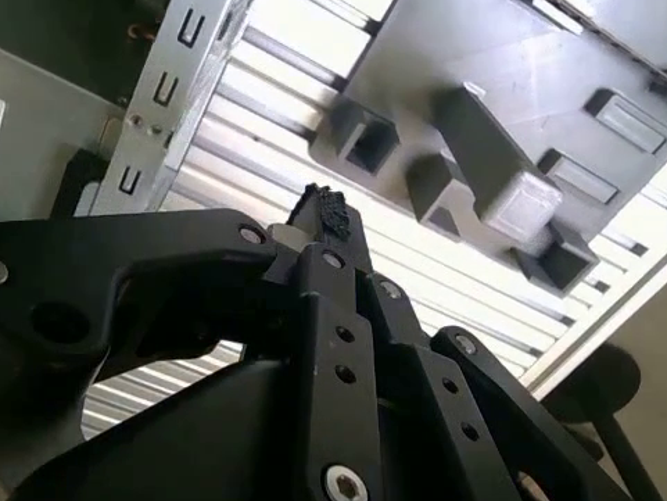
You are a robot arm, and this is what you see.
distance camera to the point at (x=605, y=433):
1558 mm
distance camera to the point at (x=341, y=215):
150 mm
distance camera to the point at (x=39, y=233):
79 mm
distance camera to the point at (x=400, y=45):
332 mm
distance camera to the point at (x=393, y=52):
334 mm
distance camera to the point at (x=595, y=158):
373 mm
